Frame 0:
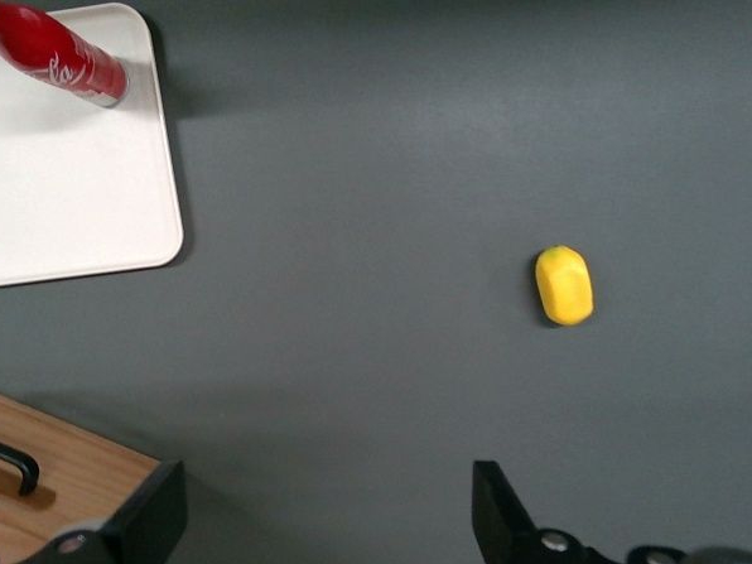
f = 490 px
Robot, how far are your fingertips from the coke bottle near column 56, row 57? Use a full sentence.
The gap from the gripper tips to the coke bottle near column 56, row 57 is around 41.8 centimeters.
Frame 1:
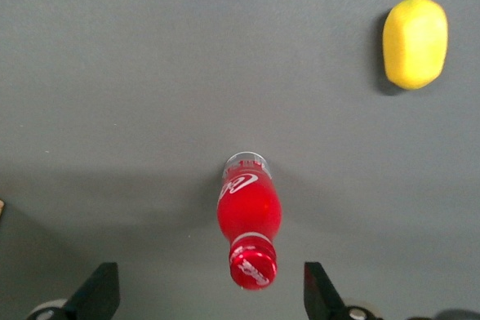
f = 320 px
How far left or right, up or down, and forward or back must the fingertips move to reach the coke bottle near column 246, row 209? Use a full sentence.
The end effector reaches the coke bottle near column 246, row 209 with its fingertips after moving 2.2 centimeters right, 1.2 centimeters up and 6.3 centimeters forward.
